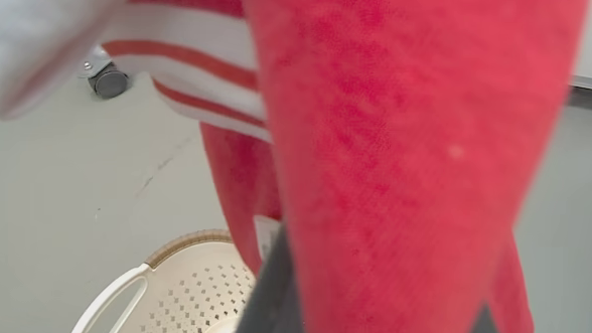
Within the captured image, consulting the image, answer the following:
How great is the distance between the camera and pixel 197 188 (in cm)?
72.8

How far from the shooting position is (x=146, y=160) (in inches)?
30.69

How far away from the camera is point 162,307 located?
51.1 centimetres

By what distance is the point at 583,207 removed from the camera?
60.9 cm

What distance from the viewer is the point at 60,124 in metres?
0.861

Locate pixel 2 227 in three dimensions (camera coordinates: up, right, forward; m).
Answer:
(-0.080, -0.399, 0.744)

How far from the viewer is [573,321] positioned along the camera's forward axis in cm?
52.9

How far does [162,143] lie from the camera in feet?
2.609

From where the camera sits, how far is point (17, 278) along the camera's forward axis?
690mm

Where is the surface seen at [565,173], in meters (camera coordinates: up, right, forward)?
(-0.014, 0.374, 0.645)

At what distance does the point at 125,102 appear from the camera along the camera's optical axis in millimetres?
872
